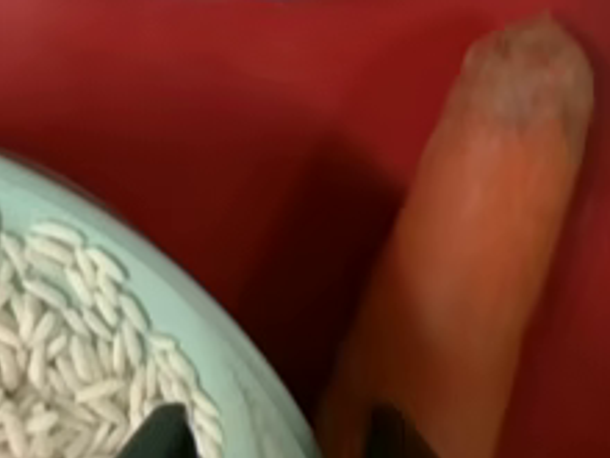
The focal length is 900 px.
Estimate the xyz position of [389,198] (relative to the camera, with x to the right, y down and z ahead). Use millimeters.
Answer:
(12, -5, 130)

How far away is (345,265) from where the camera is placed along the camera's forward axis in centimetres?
13.2

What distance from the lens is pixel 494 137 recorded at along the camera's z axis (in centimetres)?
11.8

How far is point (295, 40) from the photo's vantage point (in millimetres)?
122

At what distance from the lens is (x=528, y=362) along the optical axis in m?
0.140

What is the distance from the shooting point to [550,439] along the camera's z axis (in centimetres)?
14.5

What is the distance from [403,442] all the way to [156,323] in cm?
4.5

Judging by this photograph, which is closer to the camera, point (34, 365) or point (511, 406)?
point (34, 365)

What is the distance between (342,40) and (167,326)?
4.5cm

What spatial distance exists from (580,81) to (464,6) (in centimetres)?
1.9

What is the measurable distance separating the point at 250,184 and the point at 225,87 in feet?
0.047

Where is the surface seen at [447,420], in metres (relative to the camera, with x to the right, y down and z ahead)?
(0.018, 0.025, 0.120)

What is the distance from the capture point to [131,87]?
0.398 ft

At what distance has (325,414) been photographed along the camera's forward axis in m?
0.127

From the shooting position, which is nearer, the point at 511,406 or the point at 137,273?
the point at 137,273

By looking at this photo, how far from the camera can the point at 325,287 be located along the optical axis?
13.3cm

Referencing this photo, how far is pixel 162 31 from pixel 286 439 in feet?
0.180

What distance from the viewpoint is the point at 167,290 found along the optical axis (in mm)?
115

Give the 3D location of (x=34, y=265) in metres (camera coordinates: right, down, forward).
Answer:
(-0.035, 0.005, 0.118)

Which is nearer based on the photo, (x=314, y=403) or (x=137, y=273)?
(x=137, y=273)
